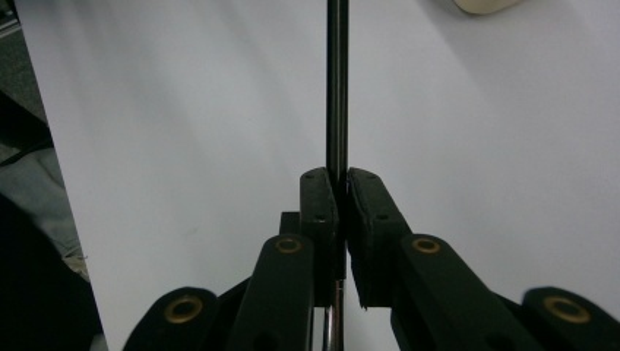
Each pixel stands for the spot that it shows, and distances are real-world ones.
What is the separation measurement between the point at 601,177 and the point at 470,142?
3.07 inches

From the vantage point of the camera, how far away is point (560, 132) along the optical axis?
7.81 inches

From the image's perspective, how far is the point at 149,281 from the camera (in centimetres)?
19.5

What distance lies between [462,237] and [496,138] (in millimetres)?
68

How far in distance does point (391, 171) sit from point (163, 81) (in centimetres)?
17.4

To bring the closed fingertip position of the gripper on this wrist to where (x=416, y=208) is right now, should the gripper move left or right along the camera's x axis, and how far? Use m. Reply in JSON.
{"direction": "right", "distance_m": 0.057}

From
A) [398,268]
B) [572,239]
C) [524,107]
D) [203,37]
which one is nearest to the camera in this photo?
[398,268]

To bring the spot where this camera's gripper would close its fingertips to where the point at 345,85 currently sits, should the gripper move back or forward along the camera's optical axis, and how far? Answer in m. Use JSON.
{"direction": "back", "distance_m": 0.023}

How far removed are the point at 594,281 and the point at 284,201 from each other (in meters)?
0.18

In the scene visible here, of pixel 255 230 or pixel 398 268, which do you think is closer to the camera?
pixel 398 268

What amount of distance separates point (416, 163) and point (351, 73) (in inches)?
2.98

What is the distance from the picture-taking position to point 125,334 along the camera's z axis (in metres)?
0.19

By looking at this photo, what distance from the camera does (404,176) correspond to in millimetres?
200

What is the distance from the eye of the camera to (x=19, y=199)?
0.31 m

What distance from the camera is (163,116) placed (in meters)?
0.22

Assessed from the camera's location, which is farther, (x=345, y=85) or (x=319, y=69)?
(x=319, y=69)

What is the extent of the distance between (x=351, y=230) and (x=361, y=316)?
116mm

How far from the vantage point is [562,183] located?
0.19m

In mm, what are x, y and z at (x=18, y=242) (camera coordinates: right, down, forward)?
(-257, 58, 279)

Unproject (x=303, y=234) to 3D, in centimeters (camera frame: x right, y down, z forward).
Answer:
(-0.1, 1.4, 7.6)

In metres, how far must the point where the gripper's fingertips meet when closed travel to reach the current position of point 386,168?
0.10

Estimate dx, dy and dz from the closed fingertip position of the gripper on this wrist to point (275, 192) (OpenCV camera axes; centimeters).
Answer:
(-3.0, 0.2, 9.1)

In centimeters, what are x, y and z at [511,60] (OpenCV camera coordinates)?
(13.7, -7.8, 21.3)

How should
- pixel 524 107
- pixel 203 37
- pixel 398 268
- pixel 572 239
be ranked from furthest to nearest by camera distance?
pixel 203 37 → pixel 524 107 → pixel 572 239 → pixel 398 268

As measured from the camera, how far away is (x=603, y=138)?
0.20 m

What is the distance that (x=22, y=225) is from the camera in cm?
29.5

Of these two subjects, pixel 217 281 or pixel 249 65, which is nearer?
pixel 217 281
